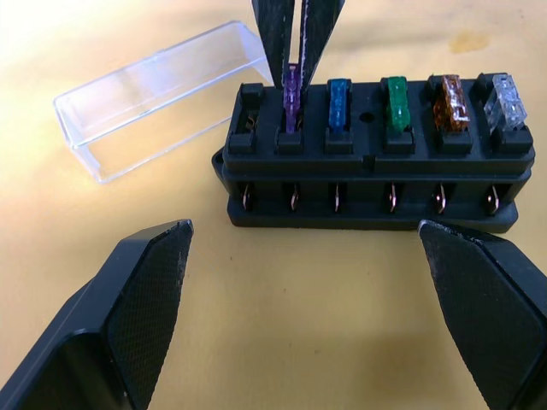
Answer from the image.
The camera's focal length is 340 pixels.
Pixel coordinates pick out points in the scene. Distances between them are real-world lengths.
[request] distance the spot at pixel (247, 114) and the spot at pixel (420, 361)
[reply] Roughly 9.3 centimeters.
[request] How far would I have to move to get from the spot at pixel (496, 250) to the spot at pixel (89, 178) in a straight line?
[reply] Roughly 15.1 centimeters.
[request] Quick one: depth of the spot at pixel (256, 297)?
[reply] Roughly 10.9 centimeters.
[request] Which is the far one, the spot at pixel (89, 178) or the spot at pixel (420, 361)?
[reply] The spot at pixel (89, 178).
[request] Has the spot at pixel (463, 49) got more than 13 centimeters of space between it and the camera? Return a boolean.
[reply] True
